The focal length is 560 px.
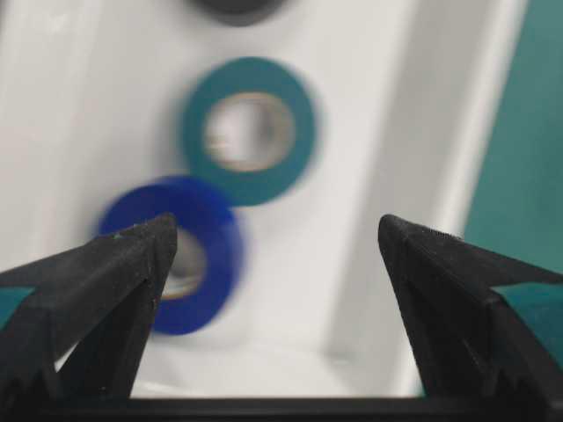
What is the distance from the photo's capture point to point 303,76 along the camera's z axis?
0.28 m

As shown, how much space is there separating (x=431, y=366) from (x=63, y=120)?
233 millimetres

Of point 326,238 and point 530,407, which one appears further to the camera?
point 326,238

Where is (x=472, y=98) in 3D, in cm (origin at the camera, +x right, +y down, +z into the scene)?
(8.7, -4.7, 24.2)

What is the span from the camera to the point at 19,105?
0.874 feet

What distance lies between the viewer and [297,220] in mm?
288

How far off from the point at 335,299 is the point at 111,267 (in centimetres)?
18.9

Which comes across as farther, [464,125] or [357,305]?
[357,305]

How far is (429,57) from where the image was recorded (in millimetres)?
279

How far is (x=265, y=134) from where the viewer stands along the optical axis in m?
0.28

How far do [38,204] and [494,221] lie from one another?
23.5 centimetres

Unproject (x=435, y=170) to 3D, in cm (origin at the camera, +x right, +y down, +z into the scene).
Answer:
(7.4, -1.7, 25.6)

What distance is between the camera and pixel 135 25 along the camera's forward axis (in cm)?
28.9

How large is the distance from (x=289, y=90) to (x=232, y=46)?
45 mm

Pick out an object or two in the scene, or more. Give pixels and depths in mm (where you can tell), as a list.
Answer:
- blue tape roll (180, 253)
- teal tape roll (248, 131): 283 mm

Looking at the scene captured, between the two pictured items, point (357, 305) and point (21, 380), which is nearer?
point (21, 380)

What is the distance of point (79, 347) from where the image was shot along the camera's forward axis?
0.424ft

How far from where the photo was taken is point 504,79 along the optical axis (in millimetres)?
279
